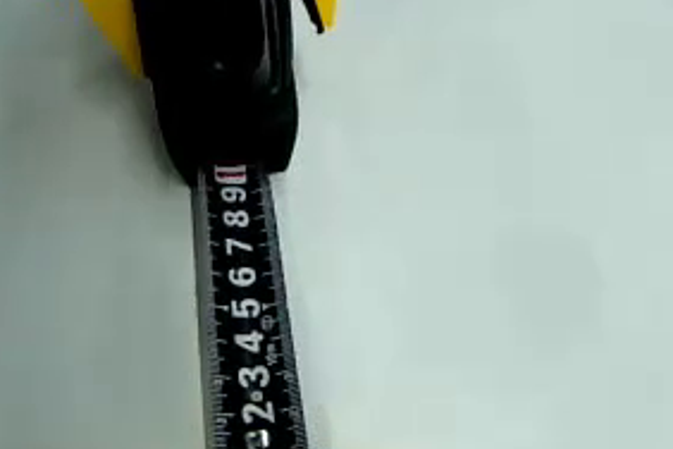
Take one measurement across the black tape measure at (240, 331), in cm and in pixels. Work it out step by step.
Real size ≈ 2.3 cm
Endpoints: (205, 335), (290, 327)
Size in pixels = √((290 - 205)² + (335 - 327)²) = 85 px
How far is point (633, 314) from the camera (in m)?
0.14
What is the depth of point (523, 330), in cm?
14.0
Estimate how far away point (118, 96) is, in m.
0.20
